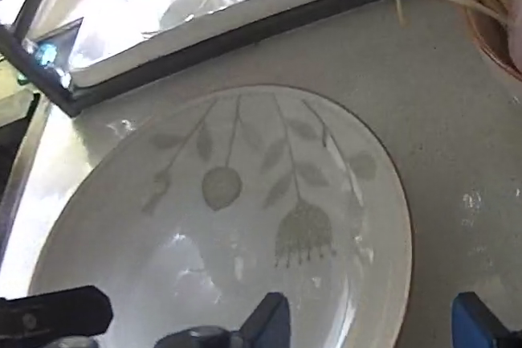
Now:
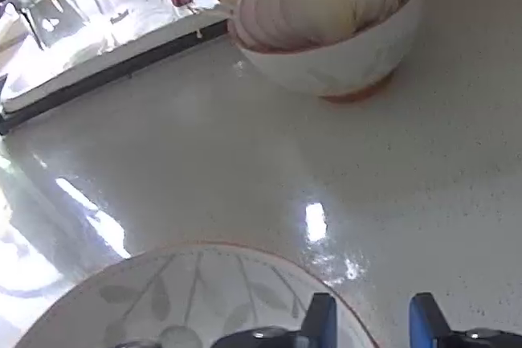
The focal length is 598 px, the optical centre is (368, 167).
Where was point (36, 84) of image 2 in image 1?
[120, 49]
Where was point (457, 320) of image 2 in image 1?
out of view
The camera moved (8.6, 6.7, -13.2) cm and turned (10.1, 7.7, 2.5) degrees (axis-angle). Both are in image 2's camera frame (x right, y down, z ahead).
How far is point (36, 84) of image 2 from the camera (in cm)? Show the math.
Same point in image 1: (120, 49)
Lens distortion: too large to triangulate
Estimated depth ~ 46.7 cm
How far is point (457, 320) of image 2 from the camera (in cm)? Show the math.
Same point in image 1: out of view, so can't triangulate
Estimated depth ~ 25.2 cm
